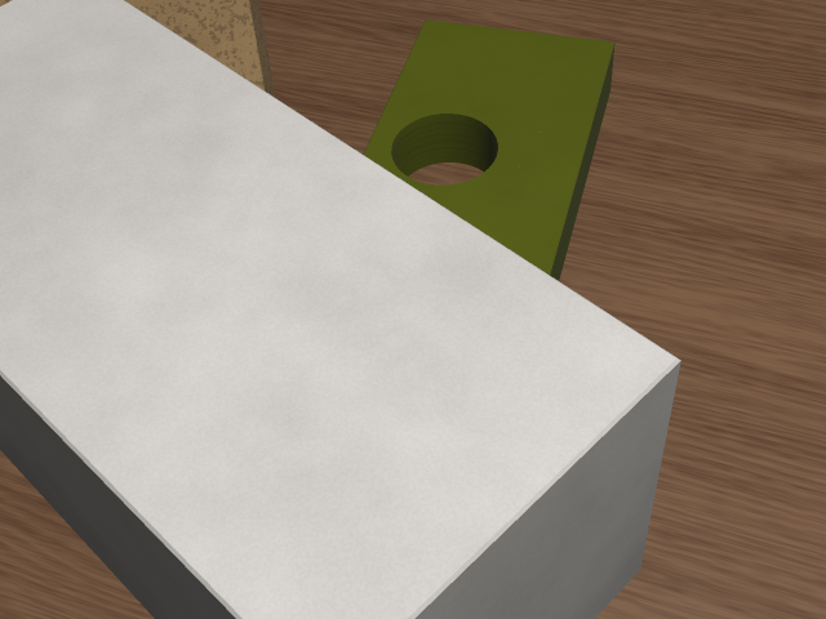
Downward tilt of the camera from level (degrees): 49
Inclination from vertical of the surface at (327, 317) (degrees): 90
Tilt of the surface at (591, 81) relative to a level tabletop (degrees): 0
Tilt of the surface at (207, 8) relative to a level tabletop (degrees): 74
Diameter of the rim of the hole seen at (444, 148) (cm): 4.2
